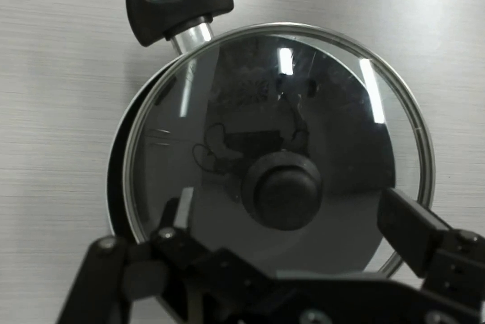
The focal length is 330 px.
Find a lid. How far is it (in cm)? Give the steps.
Position in the image: (279, 129)
Endpoints: (138, 112), (432, 186)
Span in pixels = sqrt((432 - 138)**2 + (186 - 112)**2) = 303 px
Actual span ~ 23.2 cm
Depth = focal length * actual span / span in pixels = 330 * 23.2 / 303 = 25.3 cm
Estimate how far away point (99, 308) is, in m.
0.083
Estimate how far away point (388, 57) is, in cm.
38.9
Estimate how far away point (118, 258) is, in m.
0.101
